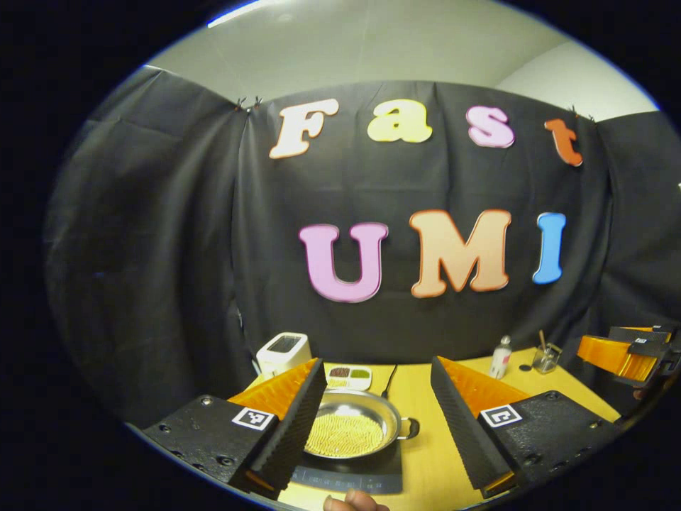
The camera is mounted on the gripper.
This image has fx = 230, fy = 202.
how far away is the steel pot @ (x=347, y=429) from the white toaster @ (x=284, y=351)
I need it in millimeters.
341 millimetres
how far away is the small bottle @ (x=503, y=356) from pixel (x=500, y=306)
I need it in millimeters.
213 millimetres
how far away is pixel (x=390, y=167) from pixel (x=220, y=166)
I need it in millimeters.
696 millimetres
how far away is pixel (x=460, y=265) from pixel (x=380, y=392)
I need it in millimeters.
524 millimetres
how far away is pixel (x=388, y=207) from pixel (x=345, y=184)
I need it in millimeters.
170 millimetres
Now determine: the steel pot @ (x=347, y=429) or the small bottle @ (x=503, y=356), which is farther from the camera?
The small bottle
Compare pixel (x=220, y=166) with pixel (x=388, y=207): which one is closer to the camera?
Pixel (x=388, y=207)
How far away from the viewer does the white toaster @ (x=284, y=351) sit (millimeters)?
643 millimetres
